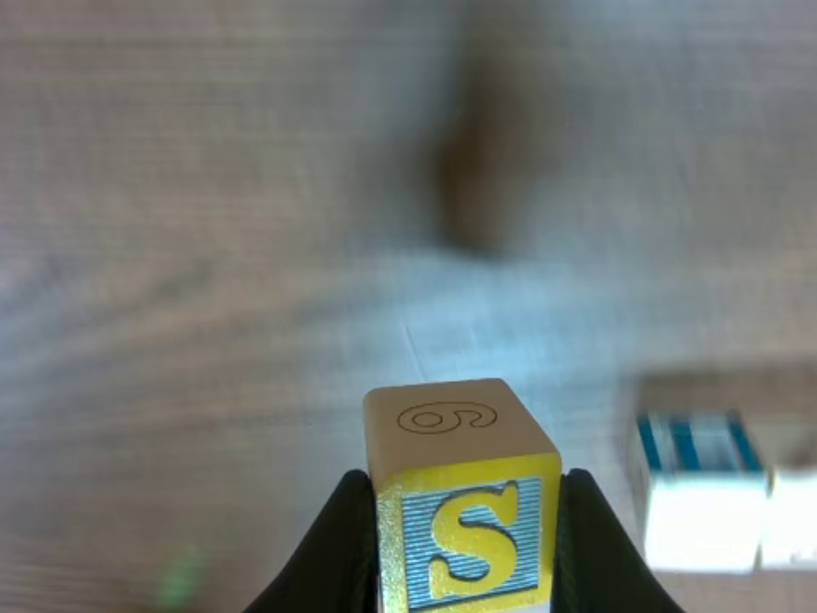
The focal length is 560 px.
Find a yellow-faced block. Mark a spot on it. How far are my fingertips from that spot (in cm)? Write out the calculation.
Where the fingertips would meet: pixel (452, 503), depth ≈ 9.5 cm
Yellow-faced block: pixel (465, 462), depth ≈ 8.4 cm
Forward = object depth - fingertip depth = 8.4 - 9.5 = -1.1 cm
Right of the fingertips ≈ 0.2 cm
Down from the fingertips ≈ -1.0 cm
Straight-line distance = √(forward² + right² + down²) = √((-1.1)² + 0.2² + (-1.0)²) = 1.5 cm
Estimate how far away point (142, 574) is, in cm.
23.3
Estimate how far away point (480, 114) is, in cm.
13.2
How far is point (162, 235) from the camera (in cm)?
15.5
